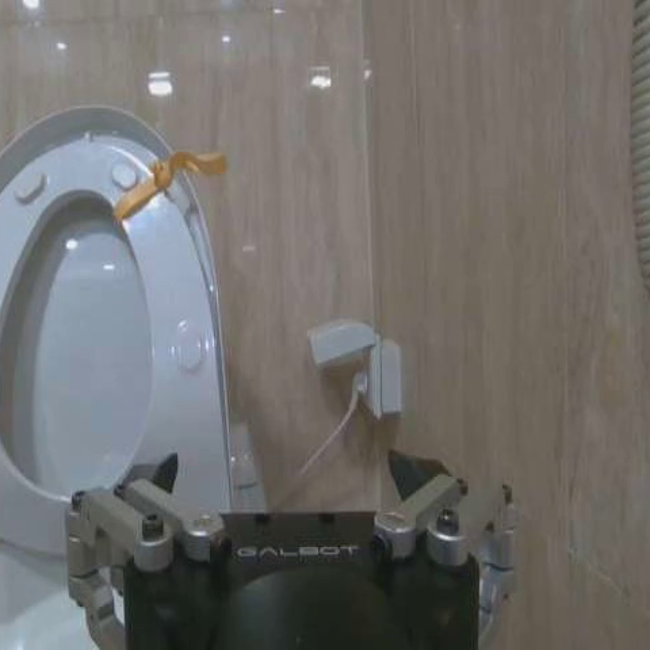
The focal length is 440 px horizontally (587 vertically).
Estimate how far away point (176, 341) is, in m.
0.530
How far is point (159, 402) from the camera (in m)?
0.516
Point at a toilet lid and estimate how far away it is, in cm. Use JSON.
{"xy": [69, 335], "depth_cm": 59.6}
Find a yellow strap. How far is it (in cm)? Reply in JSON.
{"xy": [207, 163], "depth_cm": 58.4}
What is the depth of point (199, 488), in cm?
49.2
